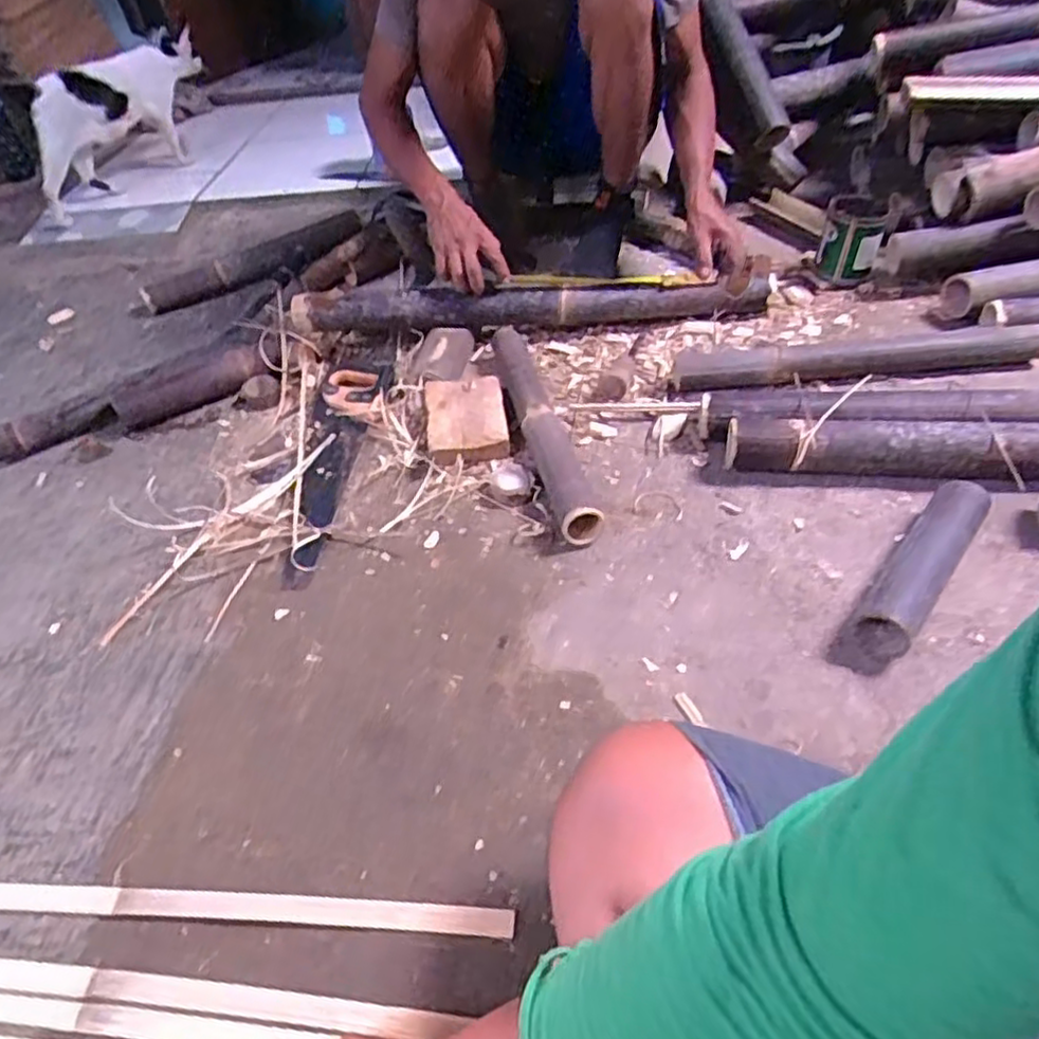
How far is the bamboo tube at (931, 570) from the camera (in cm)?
83.6
